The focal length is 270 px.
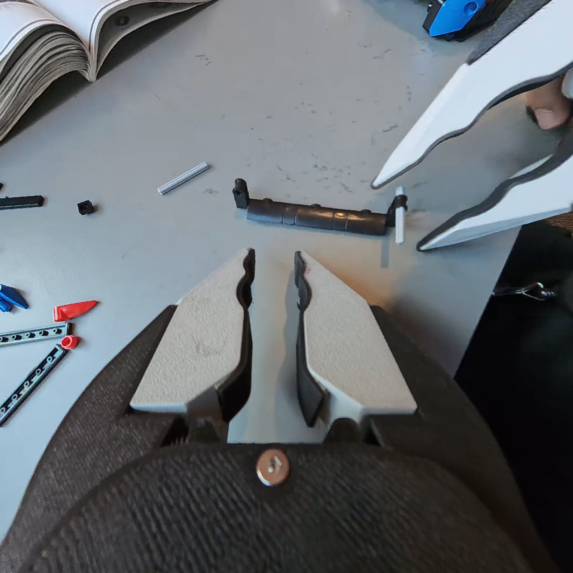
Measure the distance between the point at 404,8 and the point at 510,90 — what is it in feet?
0.68

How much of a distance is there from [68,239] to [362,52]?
27.4 centimetres

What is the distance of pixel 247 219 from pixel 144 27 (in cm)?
23.7

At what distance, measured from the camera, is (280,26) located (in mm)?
239

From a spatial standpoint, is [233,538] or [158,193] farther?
[158,193]

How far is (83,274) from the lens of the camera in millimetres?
168

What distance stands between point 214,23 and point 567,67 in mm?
272

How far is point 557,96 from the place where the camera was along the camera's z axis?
0.523ft

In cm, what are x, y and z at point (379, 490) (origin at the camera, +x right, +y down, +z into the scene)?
(1.6, 3.5, 4.9)

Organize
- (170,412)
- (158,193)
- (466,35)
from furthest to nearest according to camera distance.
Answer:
1. (466,35)
2. (158,193)
3. (170,412)

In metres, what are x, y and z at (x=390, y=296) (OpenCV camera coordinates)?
(0.060, 0.006, 0.163)

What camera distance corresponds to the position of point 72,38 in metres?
0.19

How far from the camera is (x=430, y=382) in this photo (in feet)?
0.23

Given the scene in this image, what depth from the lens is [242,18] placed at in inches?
9.58

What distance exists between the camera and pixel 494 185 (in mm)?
185

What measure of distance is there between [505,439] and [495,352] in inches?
1.70

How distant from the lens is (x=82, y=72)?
21.5 cm

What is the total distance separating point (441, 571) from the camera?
4.1 centimetres

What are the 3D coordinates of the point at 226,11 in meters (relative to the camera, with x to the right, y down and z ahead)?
(-0.058, -0.262, 0.247)

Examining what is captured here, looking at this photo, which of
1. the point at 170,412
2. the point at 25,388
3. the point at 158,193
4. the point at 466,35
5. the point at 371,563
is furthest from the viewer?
the point at 466,35

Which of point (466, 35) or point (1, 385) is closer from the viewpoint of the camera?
point (1, 385)

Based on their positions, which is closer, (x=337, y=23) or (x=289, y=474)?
(x=289, y=474)
